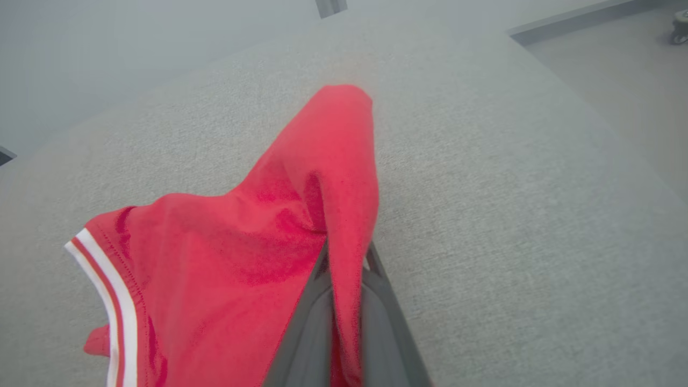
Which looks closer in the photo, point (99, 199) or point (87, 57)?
point (99, 199)

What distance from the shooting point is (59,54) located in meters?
0.557

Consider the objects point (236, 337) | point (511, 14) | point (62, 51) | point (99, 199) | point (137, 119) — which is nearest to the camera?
point (236, 337)

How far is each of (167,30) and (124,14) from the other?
0.080 metres

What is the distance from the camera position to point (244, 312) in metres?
0.155

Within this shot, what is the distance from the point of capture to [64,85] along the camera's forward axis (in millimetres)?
614

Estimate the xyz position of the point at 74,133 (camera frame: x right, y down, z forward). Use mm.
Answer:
(-359, -81, 343)

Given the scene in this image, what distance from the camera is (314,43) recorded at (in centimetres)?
28.6

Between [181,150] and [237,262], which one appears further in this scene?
[181,150]

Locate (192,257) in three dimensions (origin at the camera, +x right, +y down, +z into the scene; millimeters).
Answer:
(-98, 42, 172)

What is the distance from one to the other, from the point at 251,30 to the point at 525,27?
0.763m

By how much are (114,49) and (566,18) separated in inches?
46.94

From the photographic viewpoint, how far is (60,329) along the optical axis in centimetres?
17.8

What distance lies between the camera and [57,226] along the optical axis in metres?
0.233

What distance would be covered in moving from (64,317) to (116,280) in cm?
5.2

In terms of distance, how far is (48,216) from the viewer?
246 mm

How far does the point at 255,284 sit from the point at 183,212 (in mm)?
73

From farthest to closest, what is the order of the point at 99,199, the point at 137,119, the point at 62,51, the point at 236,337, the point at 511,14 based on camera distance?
the point at 511,14 → the point at 62,51 → the point at 137,119 → the point at 99,199 → the point at 236,337

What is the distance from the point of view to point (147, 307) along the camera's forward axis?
0.174 meters

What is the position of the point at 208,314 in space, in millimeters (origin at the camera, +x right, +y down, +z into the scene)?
(-80, 74, 159)

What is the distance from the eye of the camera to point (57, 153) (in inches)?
12.63

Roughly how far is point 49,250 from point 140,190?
0.095 meters

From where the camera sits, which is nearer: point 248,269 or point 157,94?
point 248,269
